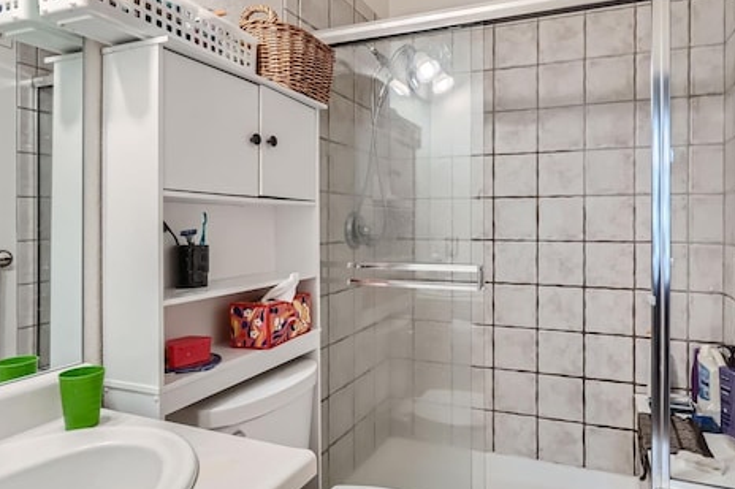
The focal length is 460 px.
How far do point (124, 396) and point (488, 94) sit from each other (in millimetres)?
1941

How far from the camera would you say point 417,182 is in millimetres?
1628

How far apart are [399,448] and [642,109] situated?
178 centimetres

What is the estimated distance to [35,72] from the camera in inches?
40.1

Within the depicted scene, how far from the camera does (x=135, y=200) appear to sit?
41.7 inches

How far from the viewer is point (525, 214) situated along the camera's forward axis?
7.21 feet

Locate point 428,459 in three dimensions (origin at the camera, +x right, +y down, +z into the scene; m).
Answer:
(0.23, 0.78, 1.70)

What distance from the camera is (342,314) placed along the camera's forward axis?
177cm

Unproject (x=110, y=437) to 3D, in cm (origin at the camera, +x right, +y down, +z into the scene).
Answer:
(-45, 34, 90)

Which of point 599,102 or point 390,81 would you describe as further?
point 599,102

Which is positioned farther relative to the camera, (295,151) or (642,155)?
(642,155)

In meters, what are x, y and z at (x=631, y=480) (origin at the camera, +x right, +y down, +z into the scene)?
(1.19, 1.06, 2.00)

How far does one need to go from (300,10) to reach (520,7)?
83 centimetres

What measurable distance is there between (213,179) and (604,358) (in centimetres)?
186

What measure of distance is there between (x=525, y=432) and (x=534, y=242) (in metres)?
0.93

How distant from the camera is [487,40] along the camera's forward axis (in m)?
2.06

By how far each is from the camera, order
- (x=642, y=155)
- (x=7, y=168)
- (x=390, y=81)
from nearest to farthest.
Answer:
(x=7, y=168) → (x=390, y=81) → (x=642, y=155)

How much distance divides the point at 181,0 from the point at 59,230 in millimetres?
572

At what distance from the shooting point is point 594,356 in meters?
2.08

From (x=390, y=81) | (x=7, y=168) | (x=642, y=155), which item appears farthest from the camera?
(x=642, y=155)

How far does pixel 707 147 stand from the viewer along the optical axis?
1.79 meters

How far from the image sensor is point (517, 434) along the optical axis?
2.25 metres

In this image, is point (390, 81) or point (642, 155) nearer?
point (390, 81)
